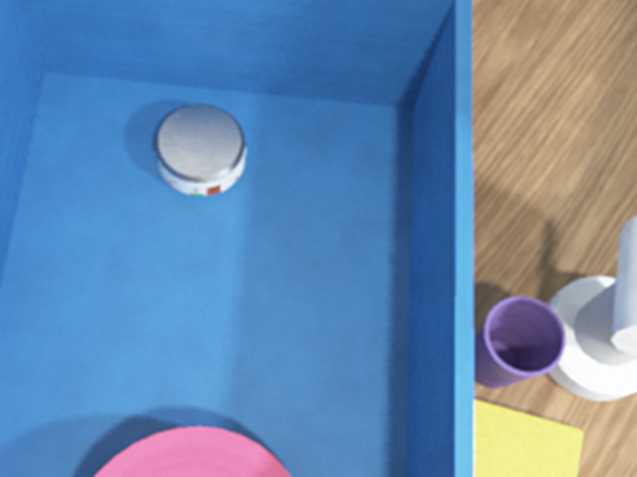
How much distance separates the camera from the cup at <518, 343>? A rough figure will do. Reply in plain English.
Roughly 71 cm.
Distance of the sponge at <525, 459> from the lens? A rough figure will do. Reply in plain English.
Its depth is about 66 cm.
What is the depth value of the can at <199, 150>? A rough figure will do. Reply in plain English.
Depth: 74 cm.
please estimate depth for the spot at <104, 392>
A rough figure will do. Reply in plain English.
67 cm or so.
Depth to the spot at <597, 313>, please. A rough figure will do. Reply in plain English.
About 66 cm.
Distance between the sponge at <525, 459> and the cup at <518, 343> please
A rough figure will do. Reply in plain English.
My estimate is 10 cm.
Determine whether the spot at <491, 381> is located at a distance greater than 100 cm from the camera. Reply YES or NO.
NO
